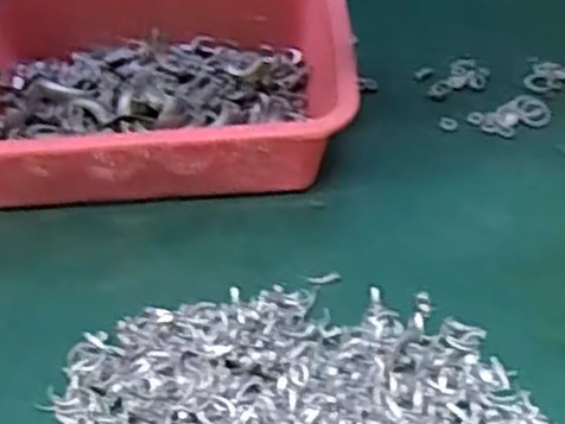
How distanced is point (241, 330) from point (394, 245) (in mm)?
143

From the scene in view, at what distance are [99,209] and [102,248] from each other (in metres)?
0.047

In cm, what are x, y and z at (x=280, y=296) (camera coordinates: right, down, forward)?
(-0.2, 5.6, 57.0)

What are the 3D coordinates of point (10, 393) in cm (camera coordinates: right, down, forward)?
(-16.5, 11.0, 51.7)

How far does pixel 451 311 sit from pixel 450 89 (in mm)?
243

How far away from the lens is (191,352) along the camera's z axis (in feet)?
1.705

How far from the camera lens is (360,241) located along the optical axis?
617mm

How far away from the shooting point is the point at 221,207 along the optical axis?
0.644m

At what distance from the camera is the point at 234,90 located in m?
0.705

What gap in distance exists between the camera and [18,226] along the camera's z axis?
0.623 meters

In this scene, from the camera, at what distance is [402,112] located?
28.17 inches

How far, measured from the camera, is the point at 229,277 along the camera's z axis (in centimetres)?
59.3

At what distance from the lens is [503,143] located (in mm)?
684

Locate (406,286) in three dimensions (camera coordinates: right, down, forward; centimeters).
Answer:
(8.1, 5.0, 57.9)

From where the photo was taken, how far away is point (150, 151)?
0.627 meters
